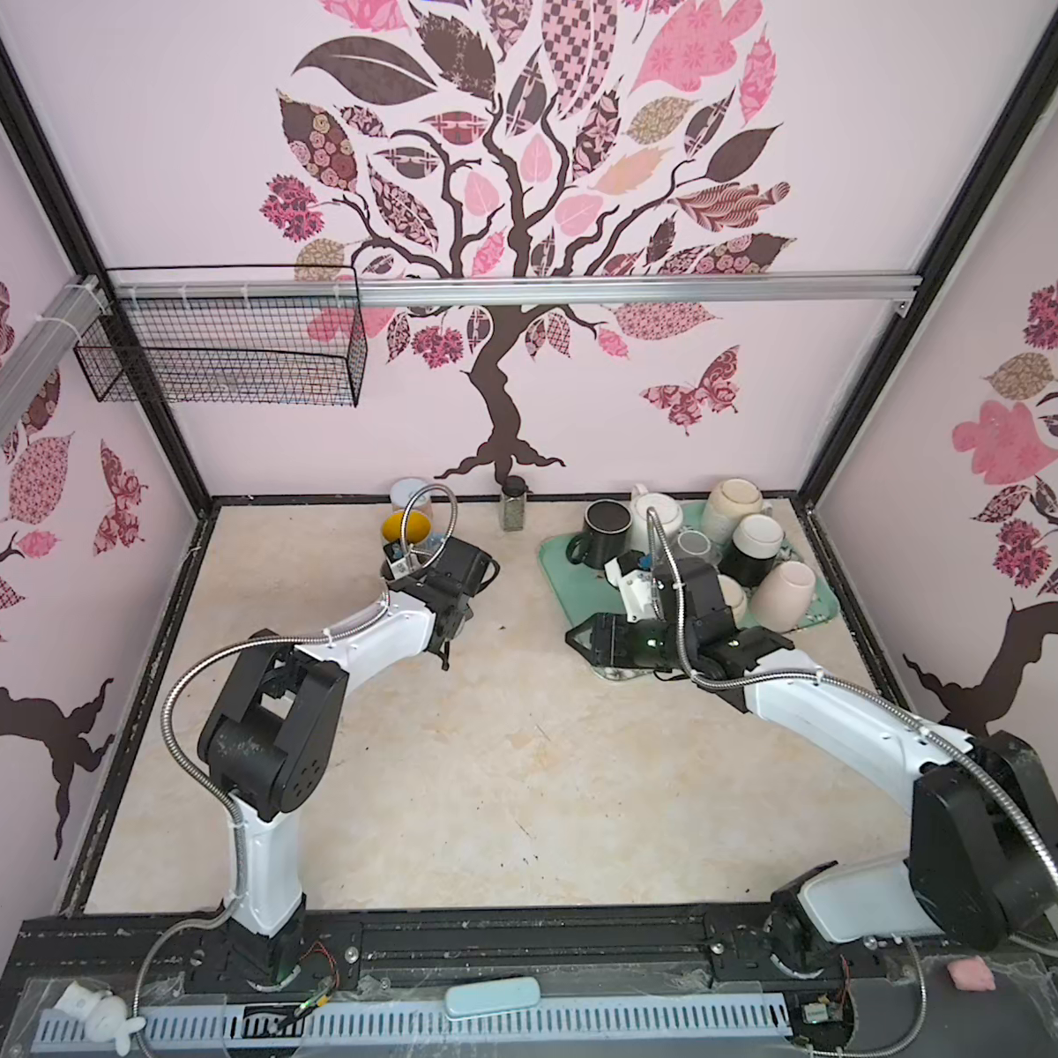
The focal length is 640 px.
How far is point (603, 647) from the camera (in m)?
0.780
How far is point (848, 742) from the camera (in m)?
0.523
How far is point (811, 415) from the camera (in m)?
1.171
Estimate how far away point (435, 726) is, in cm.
94.3
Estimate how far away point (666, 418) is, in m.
1.170
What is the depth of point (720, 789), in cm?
88.9
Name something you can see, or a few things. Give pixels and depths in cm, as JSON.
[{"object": "black mug white base", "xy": [756, 541], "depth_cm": 103.4}, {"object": "cream beige mug", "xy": [734, 498], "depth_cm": 110.6}, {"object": "glass spice jar black lid", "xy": [514, 488], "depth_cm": 112.9}, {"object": "pale pink mug", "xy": [787, 596], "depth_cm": 98.8}]
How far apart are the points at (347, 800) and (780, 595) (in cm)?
71.6
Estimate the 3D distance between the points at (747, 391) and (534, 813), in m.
0.799
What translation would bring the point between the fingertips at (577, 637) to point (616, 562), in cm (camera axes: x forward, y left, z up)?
-5.2, -4.1, 10.2
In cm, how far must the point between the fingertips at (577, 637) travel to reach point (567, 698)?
14.7
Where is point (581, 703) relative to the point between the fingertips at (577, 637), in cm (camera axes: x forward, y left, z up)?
10.1, -2.1, -11.1
